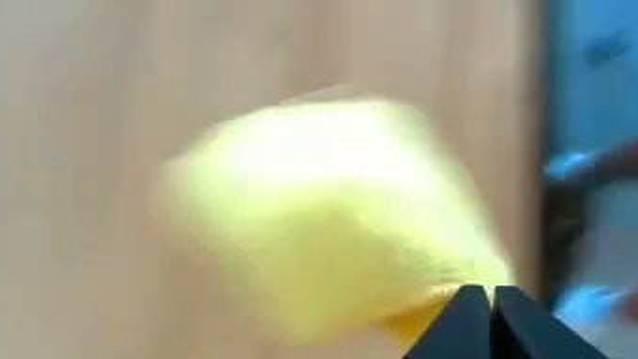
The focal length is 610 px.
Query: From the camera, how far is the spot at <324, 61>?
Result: Roughly 51.5 cm from the viewpoint.
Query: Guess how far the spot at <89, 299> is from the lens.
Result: Around 43.9 cm.
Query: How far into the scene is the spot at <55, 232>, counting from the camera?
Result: Depth: 44.3 cm.
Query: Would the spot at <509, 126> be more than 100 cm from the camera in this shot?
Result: No
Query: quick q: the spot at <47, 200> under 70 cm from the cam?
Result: Yes
